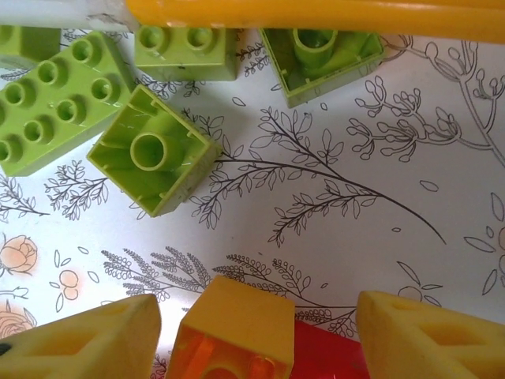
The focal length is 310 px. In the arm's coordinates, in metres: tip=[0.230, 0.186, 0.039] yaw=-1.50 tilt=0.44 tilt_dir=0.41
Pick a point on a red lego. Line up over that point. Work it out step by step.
Red lego: pixel (325, 355)
Where the gripper would land: (258, 306)
Error right in the image: about 0.021 m
Error up in the image: about -0.026 m
Image right, in the arm's axes = (cos(yaw), sin(yaw)) = (cos(-1.50), sin(-1.50)) = (0.071, -0.997)
Image up, in the arm's axes = (-sin(yaw), cos(yaw)) = (0.997, 0.071)
Move = error right * image right + error up * image up = 0.021 * (0.071, -0.997) + (-0.026) * (0.997, 0.071) = (-0.024, -0.023) m
Goal = tip + move = (0.230, 0.186) + (-0.024, -0.023) = (0.206, 0.163) m
Length of the move = sqrt((-0.024)^2 + (-0.023)^2) = 0.033 m
Lined up before moving (within 0.02 m)? 0.033 >= 0.02, so no
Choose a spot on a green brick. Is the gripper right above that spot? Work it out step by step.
Green brick: pixel (53, 110)
Where the gripper would land: (258, 306)
Error right in the image: about -0.082 m
Error up in the image: about 0.067 m
Image right, in the arm's axes = (cos(yaw), sin(yaw)) = (cos(-1.50), sin(-1.50)) = (0.071, -0.997)
Image up, in the arm's axes = (-sin(yaw), cos(yaw)) = (0.997, 0.071)
Move = error right * image right + error up * image up = -0.082 * (0.071, -0.997) + 0.067 * (0.997, 0.071) = (0.061, 0.087) m
Goal = tip + move = (0.230, 0.186) + (0.061, 0.087) = (0.291, 0.273) m
Length of the move = sqrt(0.061^2 + 0.087^2) = 0.106 m
Lined up (within 0.02 m)? 0.106 >= 0.02, so no
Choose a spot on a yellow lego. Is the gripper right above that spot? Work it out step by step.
Yellow lego: pixel (235, 335)
Where the gripper would land: (258, 306)
Error right in the image: about -0.005 m
Error up in the image: about -0.003 m
Image right, in the arm's axes = (cos(yaw), sin(yaw)) = (cos(-1.50), sin(-1.50)) = (0.071, -0.997)
Image up, in the arm's axes = (-sin(yaw), cos(yaw)) = (0.997, 0.071)
Move = error right * image right + error up * image up = -0.005 * (0.071, -0.997) + (-0.003) * (0.997, 0.071) = (-0.003, 0.005) m
Goal = tip + move = (0.230, 0.186) + (-0.003, 0.005) = (0.227, 0.191) m
Length of the move = sqrt((-0.003)^2 + 0.005^2) = 0.006 m
Lined up (within 0.02 m)? 0.006 < 0.02, so yes
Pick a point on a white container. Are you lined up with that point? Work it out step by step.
White container: pixel (97, 15)
Where the gripper would land: (258, 306)
Error right in the image: about -0.047 m
Error up in the image: about 0.089 m
Image right, in the arm's axes = (cos(yaw), sin(yaw)) = (cos(-1.50), sin(-1.50)) = (0.071, -0.997)
Image up, in the arm's axes = (-sin(yaw), cos(yaw)) = (0.997, 0.071)
Move = error right * image right + error up * image up = -0.047 * (0.071, -0.997) + 0.089 * (0.997, 0.071) = (0.085, 0.053) m
Goal = tip + move = (0.230, 0.186) + (0.085, 0.053) = (0.315, 0.239) m
Length of the move = sqrt(0.085^2 + 0.053^2) = 0.100 m
Lined up (within 0.02 m)? 0.100 >= 0.02, so no
